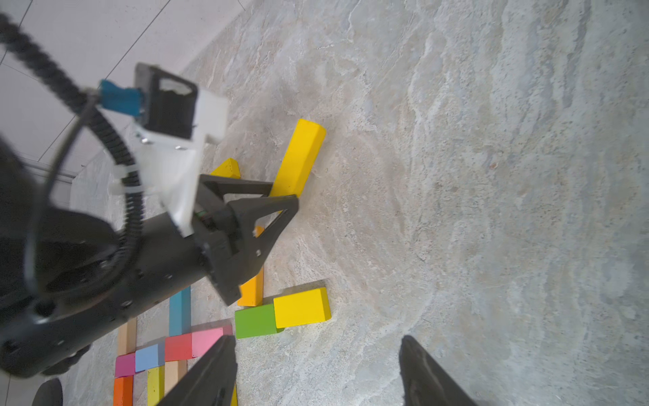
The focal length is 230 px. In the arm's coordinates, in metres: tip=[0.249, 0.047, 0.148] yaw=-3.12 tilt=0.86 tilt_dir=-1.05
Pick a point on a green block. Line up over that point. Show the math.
Green block: pixel (253, 319)
Where the gripper would land: (387, 309)
Offset right in the image ≈ -0.147 m
Offset up in the image ≈ -0.016 m
Image right, in the arm's axes = (cos(yaw), sin(yaw)) = (cos(-3.12), sin(-3.12)) = (-1.000, -0.022)
Image up, in the arm's axes = (-sin(yaw), cos(yaw)) = (0.022, -1.000)
Move = offset right × image right + offset up × image up = -0.147 × (-1.000, -0.022) + (-0.016) × (0.022, -1.000) = (0.147, 0.019) m
Target = tip + move = (0.249, 0.047) + (0.147, 0.019) = (0.396, 0.066) m
Length of the move = √(0.147² + 0.019²) = 0.148 m
Lined up before moving (within 0.02 m)? 0.148 ≥ 0.02, so no
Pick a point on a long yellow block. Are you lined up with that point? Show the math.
Long yellow block: pixel (156, 373)
Where the gripper would land: (387, 309)
Offset right in the image ≈ -0.329 m
Offset up in the image ≈ -0.097 m
Image right, in the arm's axes = (cos(yaw), sin(yaw)) = (cos(-3.12), sin(-3.12)) = (-1.000, -0.022)
Image up, in the arm's axes = (-sin(yaw), cos(yaw)) = (0.022, -1.000)
Move = offset right × image right + offset up × image up = -0.329 × (-1.000, -0.022) + (-0.097) × (0.022, -1.000) = (0.327, 0.104) m
Target = tip + move = (0.249, 0.047) + (0.327, 0.104) = (0.576, 0.151) m
Length of the move = √(0.327² + 0.104²) = 0.343 m
Lined up (within 0.02 m)? 0.343 ≥ 0.02, so no
